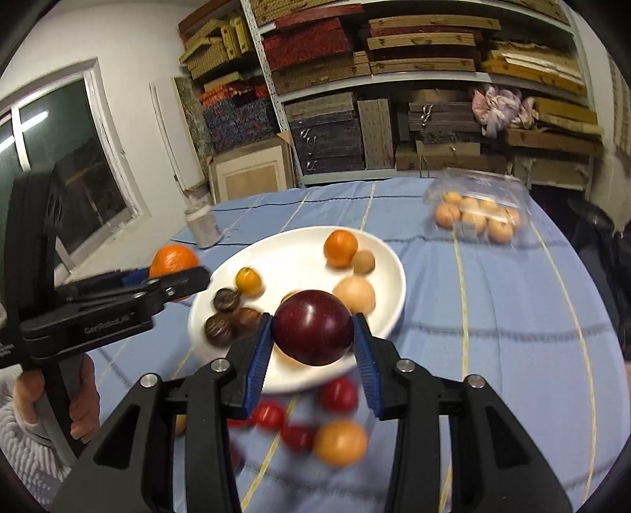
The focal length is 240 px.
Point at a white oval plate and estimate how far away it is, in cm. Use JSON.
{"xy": [290, 261], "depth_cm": 36.2}
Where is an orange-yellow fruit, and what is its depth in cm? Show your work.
Pixel: (340, 246)
Opposite edges: (331, 267), (348, 230)
Apparent size = sqrt((348 - 331)**2 + (267 - 230)**2) = 41 px
Real size ~ 5.2 cm
Depth = focal length * real size / apparent size = 240 * 5.2 / 41 = 30.4 cm
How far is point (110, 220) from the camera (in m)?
1.060
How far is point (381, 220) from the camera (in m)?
0.410
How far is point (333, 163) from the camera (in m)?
1.310
